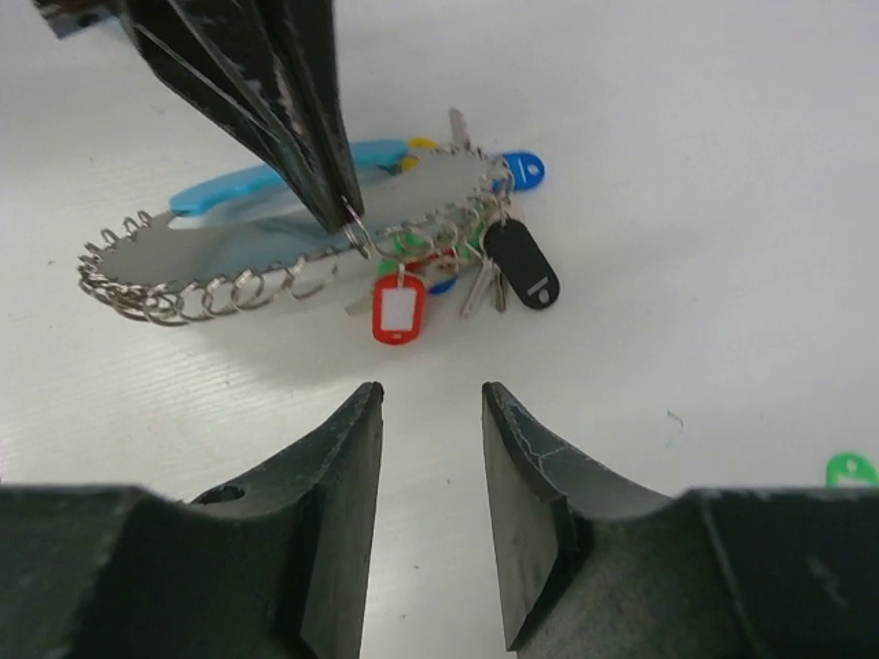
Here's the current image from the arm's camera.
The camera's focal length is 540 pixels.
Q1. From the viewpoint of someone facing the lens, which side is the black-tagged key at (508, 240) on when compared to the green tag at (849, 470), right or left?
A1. Right.

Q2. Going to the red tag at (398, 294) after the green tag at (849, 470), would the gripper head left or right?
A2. Left.

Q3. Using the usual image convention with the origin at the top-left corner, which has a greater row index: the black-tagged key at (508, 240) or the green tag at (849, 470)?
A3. The green tag.

